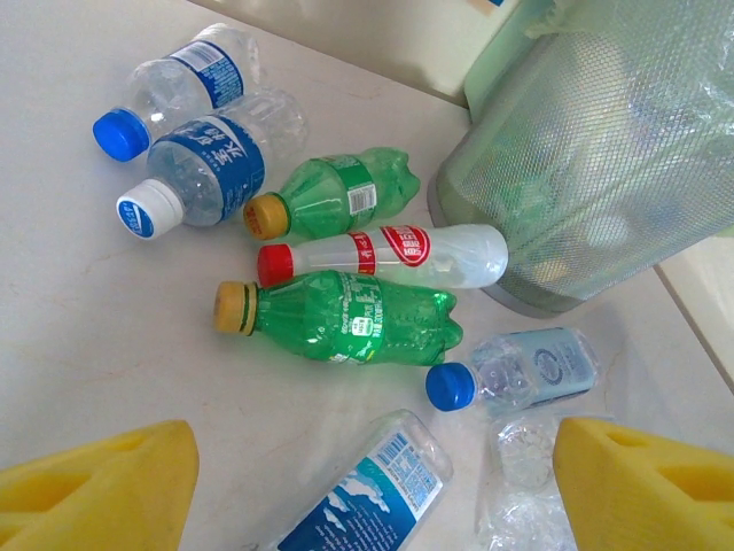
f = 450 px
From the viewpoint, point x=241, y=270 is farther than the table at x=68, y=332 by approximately 8 centimetres.
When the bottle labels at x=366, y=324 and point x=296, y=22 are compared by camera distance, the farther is point x=296, y=22.
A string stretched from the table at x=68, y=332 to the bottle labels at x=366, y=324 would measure 16 centimetres.
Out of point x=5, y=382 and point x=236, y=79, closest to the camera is point x=5, y=382.
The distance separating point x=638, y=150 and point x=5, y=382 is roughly 40 centimetres.
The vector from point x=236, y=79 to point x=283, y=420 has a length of 25 centimetres.
